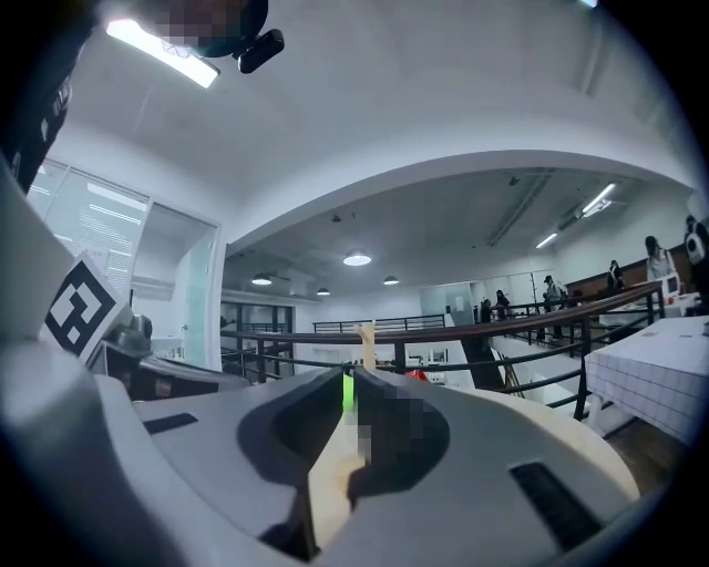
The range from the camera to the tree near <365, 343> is 0.29 metres.
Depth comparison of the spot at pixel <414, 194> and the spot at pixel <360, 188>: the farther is the spot at pixel <414, 194>.
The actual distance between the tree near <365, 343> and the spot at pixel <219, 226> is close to 2.45 metres.
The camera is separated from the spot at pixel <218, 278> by 1.74 metres.
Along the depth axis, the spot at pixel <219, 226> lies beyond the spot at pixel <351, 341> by 0.69 metres.
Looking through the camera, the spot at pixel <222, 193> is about 1.77 metres away.
